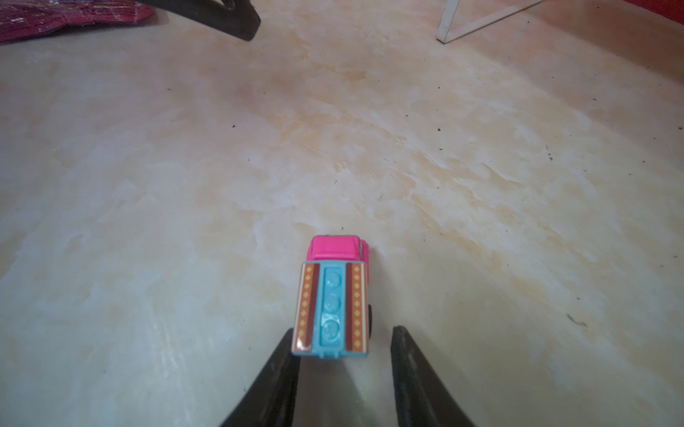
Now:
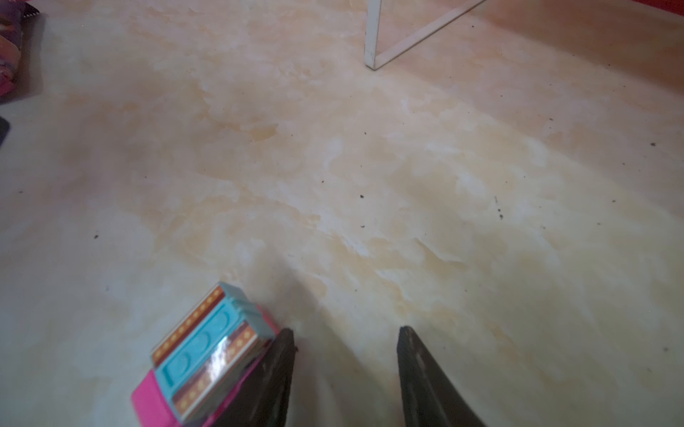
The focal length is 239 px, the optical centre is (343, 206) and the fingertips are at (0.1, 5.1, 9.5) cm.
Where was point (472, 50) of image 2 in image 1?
[527, 40]
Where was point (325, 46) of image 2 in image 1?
[400, 20]
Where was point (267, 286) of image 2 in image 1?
[370, 176]
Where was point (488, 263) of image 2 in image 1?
[540, 186]
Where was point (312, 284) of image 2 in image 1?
[404, 179]
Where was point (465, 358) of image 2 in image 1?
[523, 238]
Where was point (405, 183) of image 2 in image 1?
[473, 126]
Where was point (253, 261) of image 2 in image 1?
[357, 159]
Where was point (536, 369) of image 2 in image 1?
[576, 253]
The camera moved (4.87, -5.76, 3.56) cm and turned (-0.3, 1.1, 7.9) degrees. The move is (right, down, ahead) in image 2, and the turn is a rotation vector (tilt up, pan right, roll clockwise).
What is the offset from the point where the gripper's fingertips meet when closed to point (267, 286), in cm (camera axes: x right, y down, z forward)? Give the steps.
Same point in image 1: (370, 176)
Lens distortion: small
With the camera's turn undone = (370, 176) rotated by (0.3, -1.1, -7.9) degrees = (361, 172)
Parallax in y = 172 - 286 = -114 px
Pixels from centre = 172 - 206 = -34 px
Depth = (focal length * move down - pixels from centre * move ahead) / parallax = (239 * (-5.76) - (-34) * 3.56) / (-114) = (-1376.64 - (-121.04)) / (-114) = -1255.6 / (-114) = 11.0 cm
Right of the camera ≈ -3.5 cm
Down from the camera ≈ 3.5 cm
Offset = (right, down, depth) - fingertips = (-3.5, 3.5, 11.0) - (0.1, 5.1, 9.5) = (-3.6, -1.6, 1.5) cm
Would closing now pinch that exact spot? no
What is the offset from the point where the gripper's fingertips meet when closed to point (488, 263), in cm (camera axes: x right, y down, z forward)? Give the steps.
Same point in image 1: (540, 186)
Lens distortion: small
With the camera's turn undone = (540, 186) rotated by (0.3, -1.1, -7.9) degrees = (528, 159)
Parallax in y = 159 - 263 = -104 px
Pixels from centre = 159 - 206 = -47 px
Depth = (focal length * move down - pixels from centre * move ahead) / parallax = (239 * (-5.76) - (-47) * 3.56) / (-104) = (-1376.64 - (-167.32)) / (-104) = -1209.32 / (-104) = 11.6 cm
Right of the camera ≈ 7.1 cm
Down from the camera ≈ 2.6 cm
Offset = (right, down, depth) - fingertips = (7.1, 2.6, 11.6) - (0.1, 5.1, 9.5) = (7.0, -2.5, 2.1) cm
Would closing now pinch that exact spot? no
